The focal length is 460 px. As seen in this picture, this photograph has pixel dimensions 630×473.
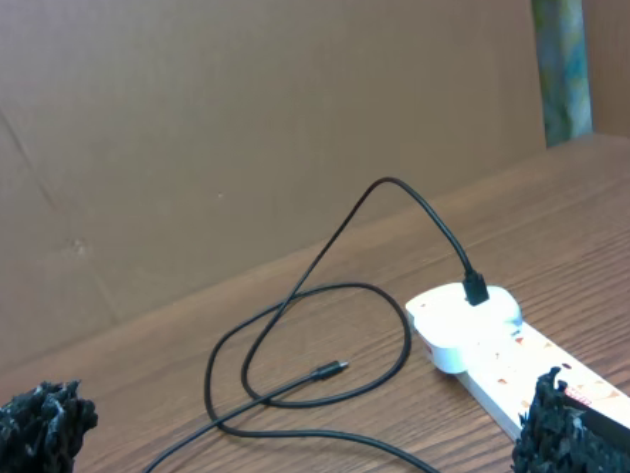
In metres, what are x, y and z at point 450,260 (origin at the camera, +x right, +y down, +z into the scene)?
(0.145, 0.026, 0.498)

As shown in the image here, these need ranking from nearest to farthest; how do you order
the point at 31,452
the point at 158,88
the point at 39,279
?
1. the point at 31,452
2. the point at 158,88
3. the point at 39,279

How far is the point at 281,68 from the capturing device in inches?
22.56

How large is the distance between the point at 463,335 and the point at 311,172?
36.1cm

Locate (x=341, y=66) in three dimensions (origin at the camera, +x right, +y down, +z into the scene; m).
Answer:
(0.033, -0.217, 0.588)

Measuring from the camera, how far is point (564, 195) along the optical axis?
21.44 inches

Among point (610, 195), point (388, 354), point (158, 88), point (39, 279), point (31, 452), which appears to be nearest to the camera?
point (31, 452)

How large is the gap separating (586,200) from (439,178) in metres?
0.200

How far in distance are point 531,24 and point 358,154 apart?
11.51 inches

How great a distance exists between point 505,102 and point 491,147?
63mm

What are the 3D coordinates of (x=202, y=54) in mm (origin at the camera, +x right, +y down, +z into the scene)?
(-135, -217, 548)

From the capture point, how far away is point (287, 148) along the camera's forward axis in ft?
1.985

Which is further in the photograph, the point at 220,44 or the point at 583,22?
the point at 583,22

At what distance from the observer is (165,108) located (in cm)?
55.8

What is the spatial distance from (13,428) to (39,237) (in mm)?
583

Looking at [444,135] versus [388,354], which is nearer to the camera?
[388,354]

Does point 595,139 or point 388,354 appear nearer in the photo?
point 388,354

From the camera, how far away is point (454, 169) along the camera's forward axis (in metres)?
0.669

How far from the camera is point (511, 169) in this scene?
0.665 m

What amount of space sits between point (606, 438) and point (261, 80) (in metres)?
0.561

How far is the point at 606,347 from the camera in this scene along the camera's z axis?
32.7 centimetres

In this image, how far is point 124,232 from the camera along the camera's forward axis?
592 mm

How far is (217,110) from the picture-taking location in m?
0.571
